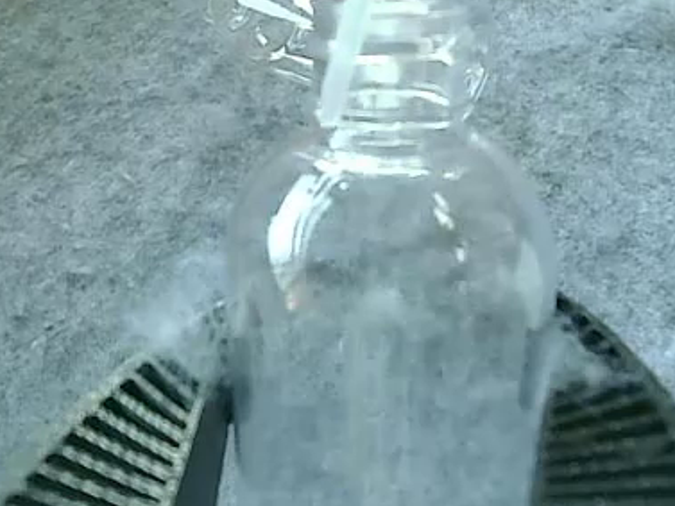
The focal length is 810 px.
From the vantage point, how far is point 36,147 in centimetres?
28.5

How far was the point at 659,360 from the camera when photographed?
202mm

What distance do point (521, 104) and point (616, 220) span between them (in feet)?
0.17

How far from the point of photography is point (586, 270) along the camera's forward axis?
0.22 meters

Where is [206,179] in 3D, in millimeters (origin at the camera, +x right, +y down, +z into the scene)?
(-43, -24, 262)

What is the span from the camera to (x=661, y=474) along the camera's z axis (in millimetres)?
92

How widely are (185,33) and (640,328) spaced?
0.20m

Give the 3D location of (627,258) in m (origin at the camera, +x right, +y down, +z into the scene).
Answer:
(0.076, 0.001, 0.220)

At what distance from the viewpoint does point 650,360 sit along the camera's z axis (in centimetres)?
20.2

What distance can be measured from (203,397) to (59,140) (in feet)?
0.66

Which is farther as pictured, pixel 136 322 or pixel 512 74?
pixel 512 74

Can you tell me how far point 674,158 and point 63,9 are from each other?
0.25 m

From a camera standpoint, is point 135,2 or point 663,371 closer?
point 663,371

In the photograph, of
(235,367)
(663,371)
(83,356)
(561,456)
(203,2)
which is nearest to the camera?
(561,456)

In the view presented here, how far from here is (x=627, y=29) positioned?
271 millimetres

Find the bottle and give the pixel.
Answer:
[391, 304]

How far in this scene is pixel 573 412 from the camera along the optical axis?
10.4cm

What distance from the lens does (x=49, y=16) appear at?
0.34 metres
